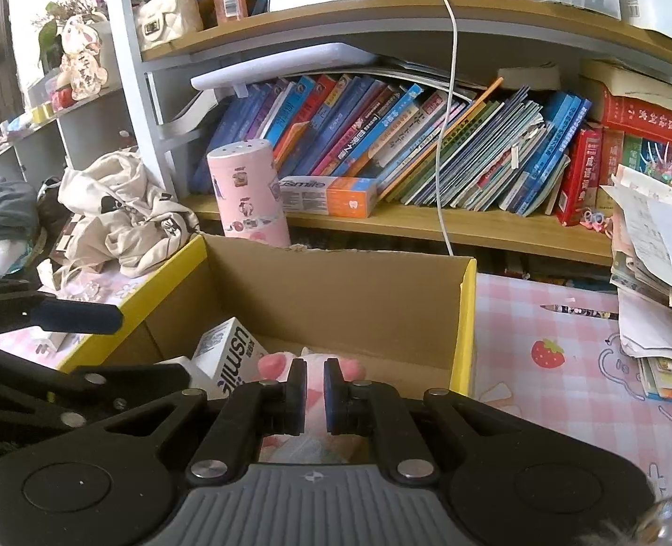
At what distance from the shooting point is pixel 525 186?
0.43 metres

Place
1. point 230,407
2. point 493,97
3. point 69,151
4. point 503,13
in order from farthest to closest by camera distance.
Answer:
point 69,151
point 493,97
point 503,13
point 230,407

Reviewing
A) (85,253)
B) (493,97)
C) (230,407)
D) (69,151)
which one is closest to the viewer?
(230,407)

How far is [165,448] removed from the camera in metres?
0.06

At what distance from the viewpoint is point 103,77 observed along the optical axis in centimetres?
44.7

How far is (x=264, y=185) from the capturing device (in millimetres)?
404

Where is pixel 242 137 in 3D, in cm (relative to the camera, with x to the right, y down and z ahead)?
(-15.1, -22.5, 53.4)

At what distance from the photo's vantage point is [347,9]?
0.32 m

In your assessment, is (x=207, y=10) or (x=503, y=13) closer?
(x=503, y=13)

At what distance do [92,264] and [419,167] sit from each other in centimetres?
52.3

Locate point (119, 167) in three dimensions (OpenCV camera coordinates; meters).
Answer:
(-0.391, -0.197, 0.533)

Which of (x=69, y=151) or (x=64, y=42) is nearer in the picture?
(x=64, y=42)

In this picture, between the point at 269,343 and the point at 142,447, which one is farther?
the point at 269,343

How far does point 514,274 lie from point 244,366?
1.208ft

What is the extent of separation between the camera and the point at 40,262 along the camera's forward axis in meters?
0.52

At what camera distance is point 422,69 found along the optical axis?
0.40 metres

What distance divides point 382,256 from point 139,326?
19.5cm

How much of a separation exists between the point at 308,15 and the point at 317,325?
355 millimetres

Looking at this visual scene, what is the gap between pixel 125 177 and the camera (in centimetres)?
52.8

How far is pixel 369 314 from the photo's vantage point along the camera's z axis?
0.29 metres

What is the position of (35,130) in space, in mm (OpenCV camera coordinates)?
(-853, -425, 666)

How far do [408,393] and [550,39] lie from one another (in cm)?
47.0

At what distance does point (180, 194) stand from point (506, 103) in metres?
0.56
